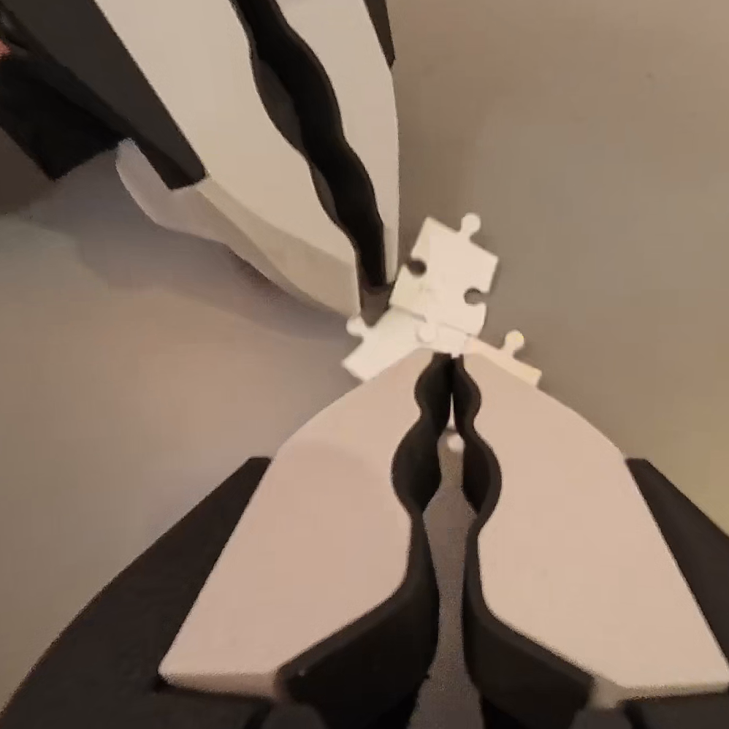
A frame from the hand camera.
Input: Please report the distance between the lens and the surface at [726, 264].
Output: ~16.0 cm
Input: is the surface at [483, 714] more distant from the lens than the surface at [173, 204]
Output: No
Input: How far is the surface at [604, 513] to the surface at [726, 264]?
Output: ~11.9 cm
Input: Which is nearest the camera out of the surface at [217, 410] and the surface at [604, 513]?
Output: The surface at [604, 513]
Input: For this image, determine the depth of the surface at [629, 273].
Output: ~16.7 cm
